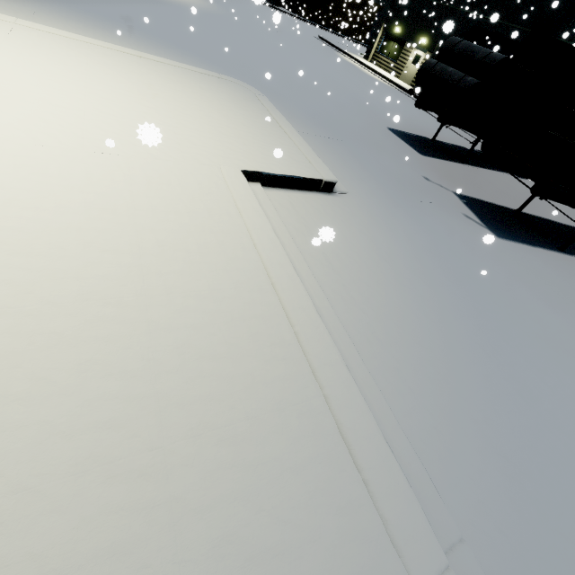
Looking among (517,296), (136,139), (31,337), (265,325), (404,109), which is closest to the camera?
(31,337)

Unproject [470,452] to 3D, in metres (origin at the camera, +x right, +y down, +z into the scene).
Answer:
(1.78, 1.61, 2.80)

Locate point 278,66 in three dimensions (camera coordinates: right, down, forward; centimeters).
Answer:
(-39, -1011, 1312)

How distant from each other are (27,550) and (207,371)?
123 centimetres

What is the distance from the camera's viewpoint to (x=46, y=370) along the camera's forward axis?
6.27ft

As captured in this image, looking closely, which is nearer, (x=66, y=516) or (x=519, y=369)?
(x=66, y=516)

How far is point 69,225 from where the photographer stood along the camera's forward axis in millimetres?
2781

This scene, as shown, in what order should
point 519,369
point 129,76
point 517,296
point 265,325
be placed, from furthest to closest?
point 129,76 → point 517,296 → point 519,369 → point 265,325

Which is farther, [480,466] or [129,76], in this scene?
[129,76]

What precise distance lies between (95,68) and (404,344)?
7.45m

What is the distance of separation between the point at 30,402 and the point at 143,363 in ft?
2.12

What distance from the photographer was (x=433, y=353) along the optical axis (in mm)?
3576

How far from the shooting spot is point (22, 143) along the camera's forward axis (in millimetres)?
3381

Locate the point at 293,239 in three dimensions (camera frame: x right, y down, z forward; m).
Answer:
(0.09, -0.72, 4.28)

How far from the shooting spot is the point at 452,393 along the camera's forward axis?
323cm

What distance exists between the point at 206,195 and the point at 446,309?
12.6 feet

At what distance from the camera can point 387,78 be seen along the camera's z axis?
22688 millimetres

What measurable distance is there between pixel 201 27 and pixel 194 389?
57.7ft

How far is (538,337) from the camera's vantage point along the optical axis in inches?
181

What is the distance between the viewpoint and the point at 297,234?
4.40m

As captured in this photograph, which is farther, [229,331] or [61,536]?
[229,331]

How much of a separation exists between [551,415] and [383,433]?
255 centimetres

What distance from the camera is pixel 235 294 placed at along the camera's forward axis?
9.42 feet
